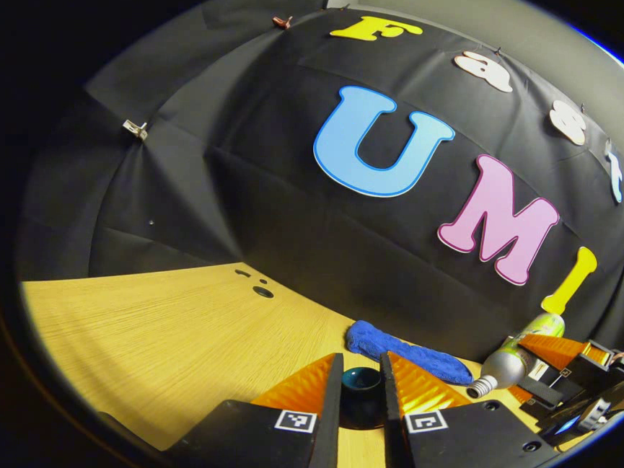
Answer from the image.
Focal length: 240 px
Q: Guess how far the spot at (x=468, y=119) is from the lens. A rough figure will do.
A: 49 cm.
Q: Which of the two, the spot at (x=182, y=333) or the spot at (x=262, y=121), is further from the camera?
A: The more distant is the spot at (x=262, y=121).
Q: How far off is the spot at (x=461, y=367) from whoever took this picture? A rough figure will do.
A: Somewhere near 37 cm.
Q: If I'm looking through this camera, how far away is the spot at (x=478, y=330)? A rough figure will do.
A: Depth: 49 cm.
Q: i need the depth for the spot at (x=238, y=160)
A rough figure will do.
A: Its depth is about 61 cm.
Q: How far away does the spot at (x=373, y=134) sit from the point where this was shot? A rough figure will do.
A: The spot at (x=373, y=134) sits about 54 cm away.
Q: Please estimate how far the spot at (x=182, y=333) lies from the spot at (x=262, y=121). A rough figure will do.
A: roughly 61 cm
